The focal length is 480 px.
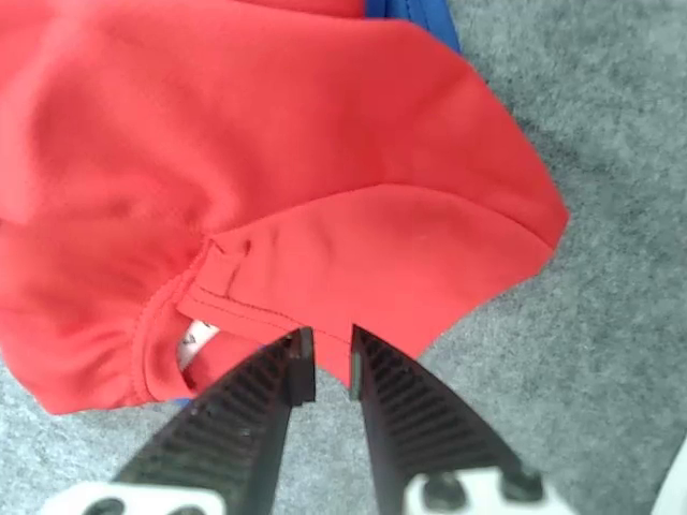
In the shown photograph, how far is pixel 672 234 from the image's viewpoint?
0.639 ft

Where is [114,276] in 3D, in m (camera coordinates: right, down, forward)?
(-0.067, 0.005, 0.142)

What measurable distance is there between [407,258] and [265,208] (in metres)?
0.065

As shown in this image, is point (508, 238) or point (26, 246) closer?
point (26, 246)

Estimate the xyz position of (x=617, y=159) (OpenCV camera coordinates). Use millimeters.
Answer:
(105, -38, 186)

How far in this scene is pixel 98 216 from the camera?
0.357 feet

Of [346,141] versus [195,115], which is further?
[346,141]

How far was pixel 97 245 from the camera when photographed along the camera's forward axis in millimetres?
128

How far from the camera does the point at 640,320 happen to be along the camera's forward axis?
0.675 feet

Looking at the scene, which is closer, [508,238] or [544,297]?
[508,238]

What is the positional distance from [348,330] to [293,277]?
4.1 cm

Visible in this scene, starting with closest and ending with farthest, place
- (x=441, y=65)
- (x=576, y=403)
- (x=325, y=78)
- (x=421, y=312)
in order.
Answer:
(x=325, y=78) < (x=441, y=65) < (x=421, y=312) < (x=576, y=403)

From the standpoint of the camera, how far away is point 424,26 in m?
0.164

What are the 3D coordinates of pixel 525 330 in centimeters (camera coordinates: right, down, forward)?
(7.7, 3.0, 20.6)

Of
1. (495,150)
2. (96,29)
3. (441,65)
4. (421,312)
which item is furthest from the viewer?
(421,312)

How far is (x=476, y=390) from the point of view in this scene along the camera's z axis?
8.38 inches

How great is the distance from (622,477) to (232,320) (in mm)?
197

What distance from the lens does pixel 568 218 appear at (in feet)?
0.600

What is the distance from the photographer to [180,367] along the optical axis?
0.184 metres

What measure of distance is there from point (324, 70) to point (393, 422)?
82 millimetres

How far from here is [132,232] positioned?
125 millimetres

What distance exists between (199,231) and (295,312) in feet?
0.198

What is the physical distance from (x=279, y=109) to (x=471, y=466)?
8.7 centimetres
